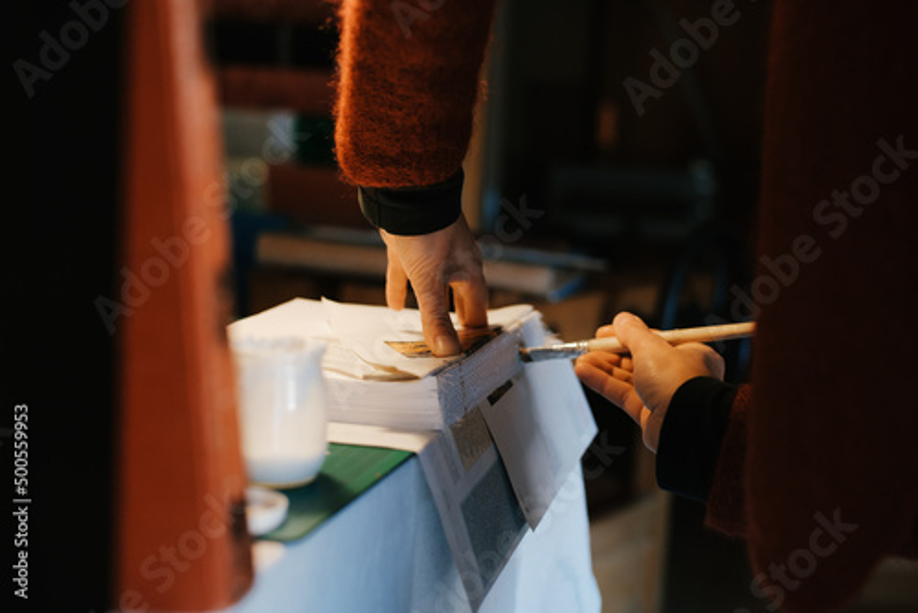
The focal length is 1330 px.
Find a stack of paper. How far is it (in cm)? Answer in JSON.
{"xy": [399, 358], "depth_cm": 113.7}
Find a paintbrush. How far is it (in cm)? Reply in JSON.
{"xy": [621, 349], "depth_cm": 119.8}
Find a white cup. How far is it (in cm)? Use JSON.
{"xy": [281, 410], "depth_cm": 94.0}
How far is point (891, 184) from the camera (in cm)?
82.3
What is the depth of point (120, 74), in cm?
77.5
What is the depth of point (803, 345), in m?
0.85
